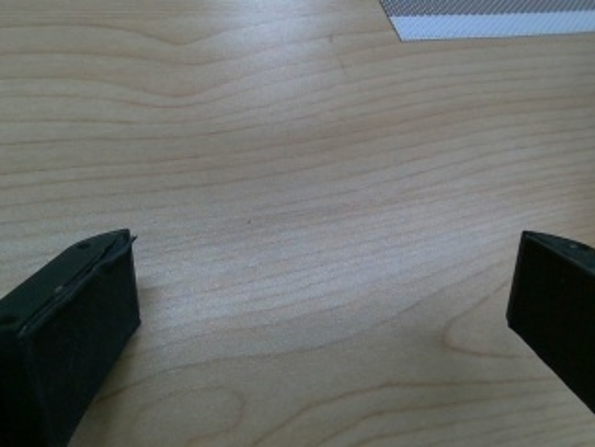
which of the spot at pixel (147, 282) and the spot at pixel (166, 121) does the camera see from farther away The spot at pixel (166, 121)
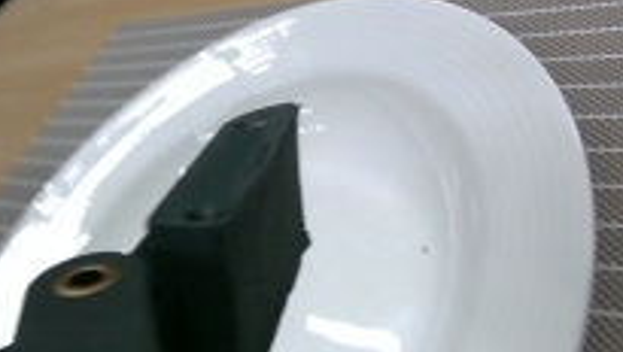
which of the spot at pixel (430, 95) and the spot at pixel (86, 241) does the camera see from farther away The spot at pixel (86, 241)
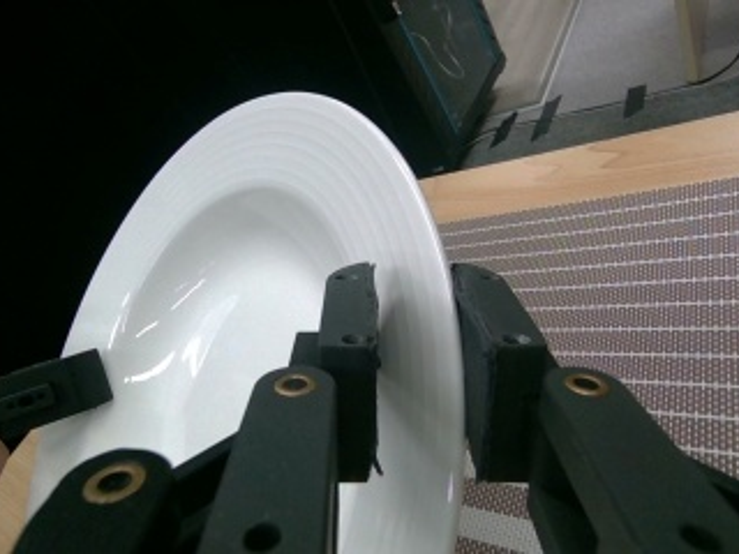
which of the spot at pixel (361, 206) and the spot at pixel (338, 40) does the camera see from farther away The spot at pixel (338, 40)
